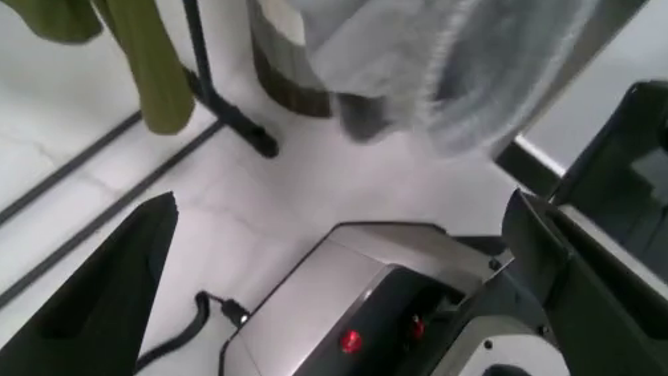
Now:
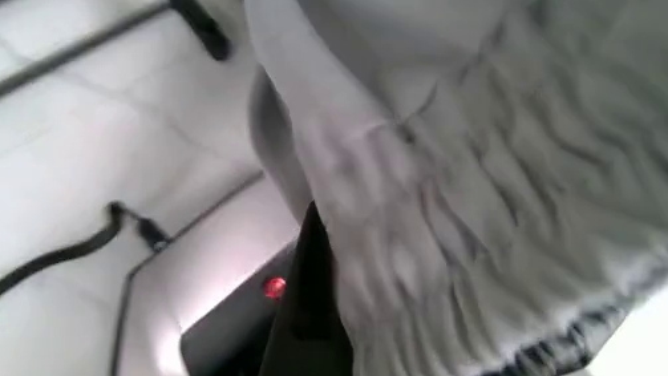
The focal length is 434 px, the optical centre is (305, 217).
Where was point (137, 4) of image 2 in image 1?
[198, 128]
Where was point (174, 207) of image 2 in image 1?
[251, 288]
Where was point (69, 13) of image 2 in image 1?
[146, 148]
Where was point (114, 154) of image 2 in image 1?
[195, 254]
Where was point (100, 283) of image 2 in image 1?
[198, 367]
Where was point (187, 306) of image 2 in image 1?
[274, 372]
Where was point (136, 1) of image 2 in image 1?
[197, 126]
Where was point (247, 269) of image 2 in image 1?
[323, 328]
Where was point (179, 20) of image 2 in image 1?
[231, 132]
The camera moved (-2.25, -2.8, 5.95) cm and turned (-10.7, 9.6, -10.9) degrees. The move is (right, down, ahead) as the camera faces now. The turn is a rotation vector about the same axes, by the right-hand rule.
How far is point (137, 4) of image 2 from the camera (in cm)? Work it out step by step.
In image 1: (198, 128)
Lens distortion: small
Without the rotation = (198, 128) rotated by (10.7, -9.6, 10.9) degrees = (137, 2)
Shift in y = 2 − 4 = -2 px, too small to triangulate
Depth ≈ 79.4 cm
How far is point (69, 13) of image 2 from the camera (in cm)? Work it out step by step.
In image 1: (146, 148)
Lens distortion: small
Without the rotation = (146, 148) rotated by (10.7, -9.6, 10.9) degrees = (72, 11)
Shift in x = 72 − 69 = 3 px, too small to triangulate
Depth ≈ 75.7 cm
